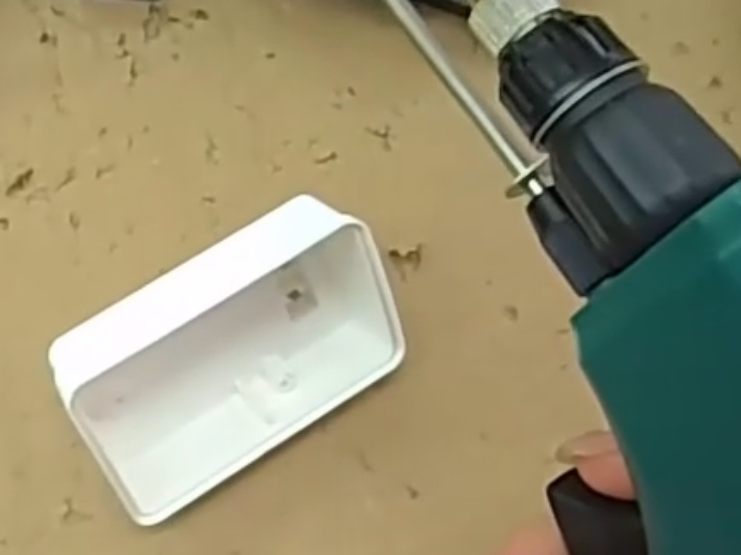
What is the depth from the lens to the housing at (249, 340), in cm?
27.2
